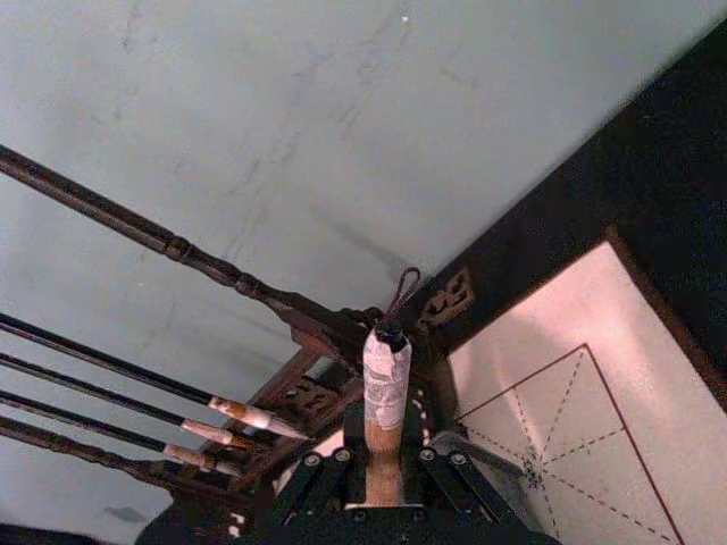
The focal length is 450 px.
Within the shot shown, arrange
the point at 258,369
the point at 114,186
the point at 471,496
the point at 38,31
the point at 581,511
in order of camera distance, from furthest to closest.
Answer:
the point at 258,369, the point at 114,186, the point at 38,31, the point at 581,511, the point at 471,496

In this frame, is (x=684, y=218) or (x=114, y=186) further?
(x=114, y=186)

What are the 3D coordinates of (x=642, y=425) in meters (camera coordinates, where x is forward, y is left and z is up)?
(0.201, -0.128, -0.069)

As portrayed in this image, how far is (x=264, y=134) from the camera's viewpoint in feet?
1.06

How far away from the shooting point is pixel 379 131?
322mm

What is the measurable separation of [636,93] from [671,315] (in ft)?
0.57

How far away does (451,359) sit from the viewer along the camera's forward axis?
33.2 centimetres

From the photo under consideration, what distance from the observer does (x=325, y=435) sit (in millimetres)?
426

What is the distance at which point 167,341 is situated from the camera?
0.48m

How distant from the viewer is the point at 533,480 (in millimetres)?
234

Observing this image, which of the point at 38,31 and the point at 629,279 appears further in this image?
the point at 38,31

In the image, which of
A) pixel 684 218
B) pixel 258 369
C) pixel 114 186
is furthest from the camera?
pixel 258 369

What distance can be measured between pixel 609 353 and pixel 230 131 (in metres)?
0.28

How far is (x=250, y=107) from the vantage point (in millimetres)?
309

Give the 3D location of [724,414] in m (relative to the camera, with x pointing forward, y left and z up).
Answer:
(0.178, -0.145, -0.057)

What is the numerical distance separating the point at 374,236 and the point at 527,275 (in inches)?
5.26

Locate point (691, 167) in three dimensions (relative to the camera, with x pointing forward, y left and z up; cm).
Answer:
(24.1, -18.0, 5.7)

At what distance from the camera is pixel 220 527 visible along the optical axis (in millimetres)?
405

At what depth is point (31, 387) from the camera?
21.06 inches

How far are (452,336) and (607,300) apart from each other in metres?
0.12

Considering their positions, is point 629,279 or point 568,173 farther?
point 568,173

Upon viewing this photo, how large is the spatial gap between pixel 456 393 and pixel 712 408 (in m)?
0.15

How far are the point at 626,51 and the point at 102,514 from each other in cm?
99.5
